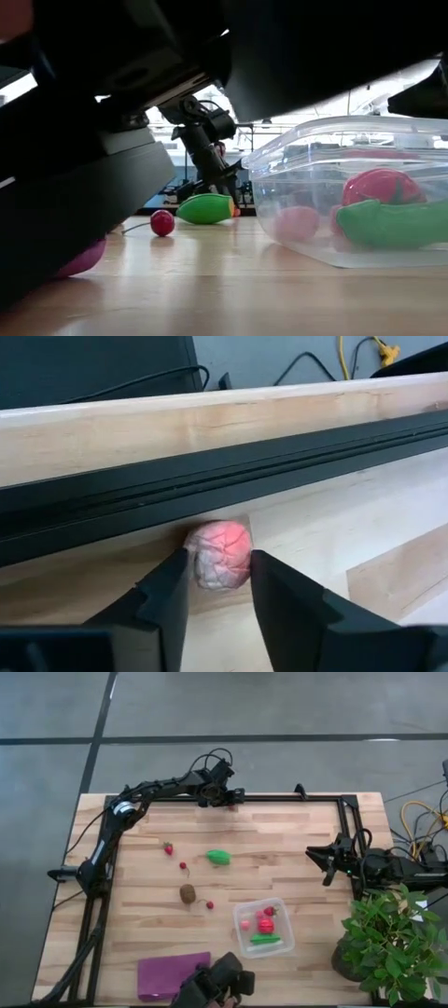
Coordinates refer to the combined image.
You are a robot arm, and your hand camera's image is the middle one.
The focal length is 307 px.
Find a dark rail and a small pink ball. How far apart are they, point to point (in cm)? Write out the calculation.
Dark rail: at (76, 516), depth ≈ 8.5 cm
Small pink ball: at (220, 553), depth ≈ 10.4 cm
Difference in the image plane ≈ 4.4 cm
Depth difference = 10.4 − 8.5 = 1.9 cm
Straight-line distance = √(difference in the image plane² + depth difference²) = √(4.4² + 1.9²) = 4.8 cm
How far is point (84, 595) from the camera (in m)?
0.10
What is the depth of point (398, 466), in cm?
17.0
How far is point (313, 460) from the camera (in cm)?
11.9
